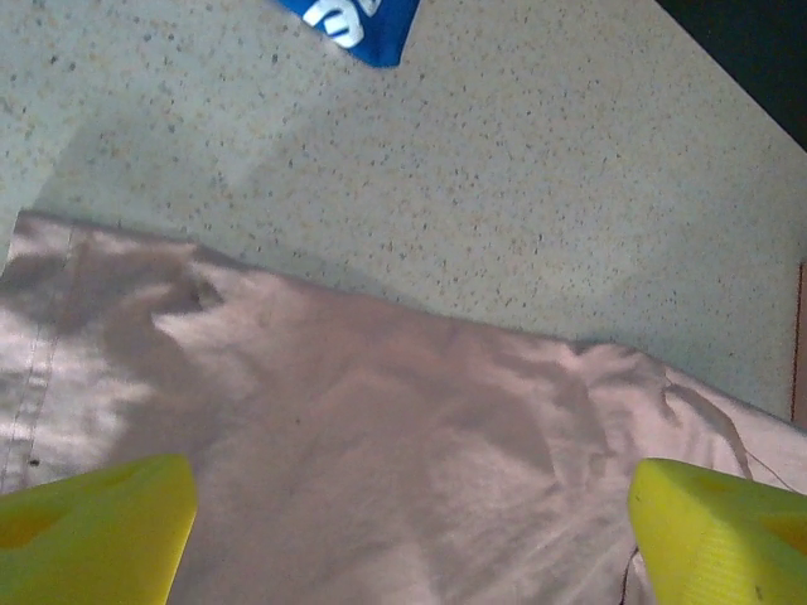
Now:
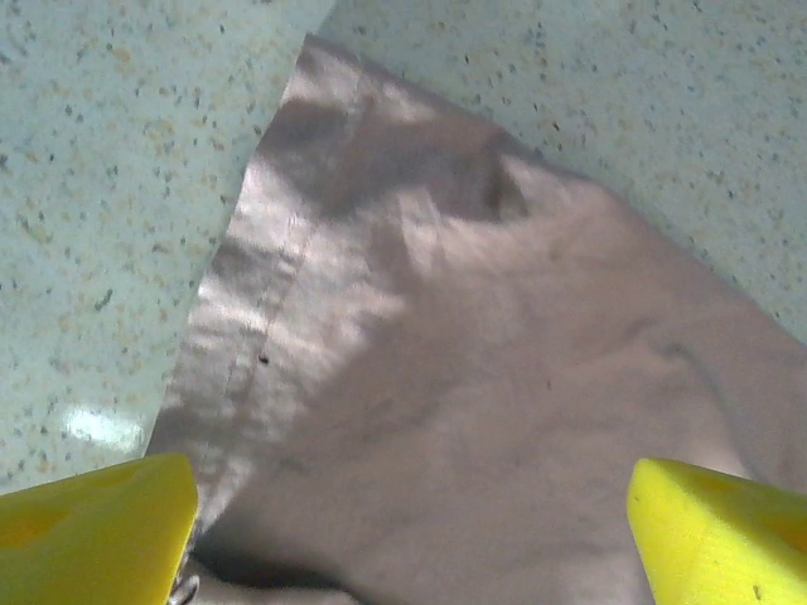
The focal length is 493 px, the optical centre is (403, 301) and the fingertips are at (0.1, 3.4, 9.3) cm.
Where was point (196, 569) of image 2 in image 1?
out of view
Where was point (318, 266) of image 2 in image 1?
[65, 373]
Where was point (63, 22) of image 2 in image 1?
out of view
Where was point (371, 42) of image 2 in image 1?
[87, 205]
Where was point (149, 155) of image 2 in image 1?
out of view
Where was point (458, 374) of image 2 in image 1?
[214, 432]
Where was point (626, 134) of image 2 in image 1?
[308, 231]
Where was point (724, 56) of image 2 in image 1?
[363, 170]
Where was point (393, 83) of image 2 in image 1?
[100, 231]
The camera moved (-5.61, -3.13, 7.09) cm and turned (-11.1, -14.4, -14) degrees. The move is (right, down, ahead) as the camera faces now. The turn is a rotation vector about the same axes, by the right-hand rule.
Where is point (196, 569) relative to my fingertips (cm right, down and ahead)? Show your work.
Match in image 1: out of view, so can't triangulate
Depth ≈ 16.9 cm
Right of the camera ≈ -7.2 cm
Down from the camera ≈ 9.3 cm
From the fingertips = (right, down, depth) − fingertips = (-7.2, 9.3, 16.9) − (0.1, 3.4, 9.3) = (-7.3, 5.9, 7.6) cm
Between the fingers? no
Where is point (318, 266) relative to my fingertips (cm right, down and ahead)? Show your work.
Match in image 1: (65, 373)
Lens distortion: small
Corrected for the turn = (65, 373) rotated by (11.1, 14.4, 14) degrees = (226, 215)
Shift in x = 226 − 318 = -92 px
Pixels from centre = 226 − 403 = -177 px
Depth = (focal length × move right − pixels from centre × move ahead) / shift = (493 × (-5.61) − (-177) × 7.09) / (-92) = (-2765.73 − (-1254.93)) / (-92) = -1510.8 / (-92) = 16.4 cm
Right of the camera = (x − centre x) × depth / focal length = (318 − 403) × 16.4 / 493 = -2.8 cm
Down from the camera = (y − centre y) × depth / focal length = (266 − 301) × 16.4 / 493 = -1.2 cm
From the fingertips = (right, down, depth) − fingertips = (-2.8, -1.2, 16.4) − (0.1, 3.4, 9.3) = (-2.9, -4.6, 7.1) cm
Between the fingers? no
